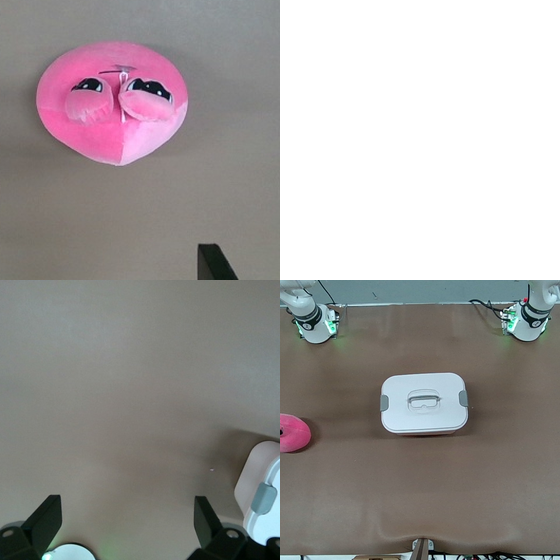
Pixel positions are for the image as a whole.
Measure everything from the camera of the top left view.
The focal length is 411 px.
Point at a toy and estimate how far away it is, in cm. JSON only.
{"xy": [113, 100], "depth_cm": 43.5}
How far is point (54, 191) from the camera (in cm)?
62.1
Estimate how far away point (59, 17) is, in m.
0.58
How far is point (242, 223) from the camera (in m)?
0.62
